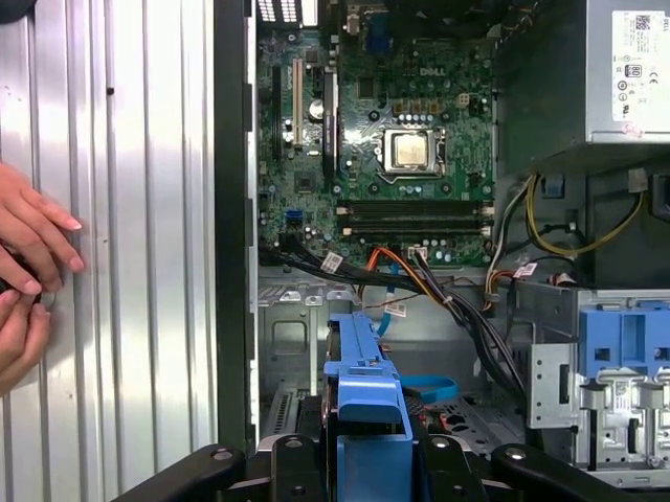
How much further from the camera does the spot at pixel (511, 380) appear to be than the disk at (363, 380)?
206 mm
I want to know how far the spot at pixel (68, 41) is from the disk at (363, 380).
502 mm
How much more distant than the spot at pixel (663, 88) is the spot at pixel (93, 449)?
153 mm
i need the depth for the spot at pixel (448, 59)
433 mm
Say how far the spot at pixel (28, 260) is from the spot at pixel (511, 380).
461 mm
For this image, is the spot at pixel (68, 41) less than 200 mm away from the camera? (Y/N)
N
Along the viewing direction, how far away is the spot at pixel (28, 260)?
407 mm
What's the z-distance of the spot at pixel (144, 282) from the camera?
447 mm
